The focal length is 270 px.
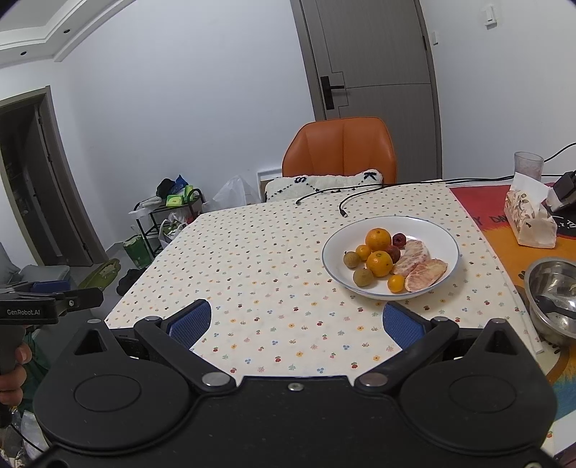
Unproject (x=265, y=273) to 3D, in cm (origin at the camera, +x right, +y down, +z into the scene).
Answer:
(-5.3, 6.1, 46.1)

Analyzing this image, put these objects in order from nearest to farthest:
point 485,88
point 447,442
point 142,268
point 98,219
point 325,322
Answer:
point 447,442 → point 325,322 → point 485,88 → point 142,268 → point 98,219

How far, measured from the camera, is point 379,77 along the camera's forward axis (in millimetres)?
1518

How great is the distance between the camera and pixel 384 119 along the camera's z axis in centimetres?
166.6

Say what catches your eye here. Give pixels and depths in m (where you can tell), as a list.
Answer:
- black cable [343,212]
- white bowl [334,266]: 0.398 m
- tissue pack [529,219]
- metal bowl [550,291]

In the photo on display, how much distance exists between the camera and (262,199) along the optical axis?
1.98 m

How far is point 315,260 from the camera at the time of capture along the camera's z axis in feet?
1.52

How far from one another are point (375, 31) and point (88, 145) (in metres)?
2.76

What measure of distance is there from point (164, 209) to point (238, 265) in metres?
1.80

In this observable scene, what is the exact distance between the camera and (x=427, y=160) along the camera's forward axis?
5.768 ft

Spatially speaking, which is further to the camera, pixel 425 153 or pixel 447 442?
pixel 425 153

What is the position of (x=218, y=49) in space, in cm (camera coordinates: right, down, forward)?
(-56.0, -136.2, 153.2)

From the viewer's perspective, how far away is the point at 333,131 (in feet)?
3.44

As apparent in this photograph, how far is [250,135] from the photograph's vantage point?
1855 millimetres

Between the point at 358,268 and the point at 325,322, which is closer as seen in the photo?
the point at 325,322

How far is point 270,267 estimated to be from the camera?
473 millimetres

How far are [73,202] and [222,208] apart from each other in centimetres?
179.4

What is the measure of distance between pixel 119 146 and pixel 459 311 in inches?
105.19
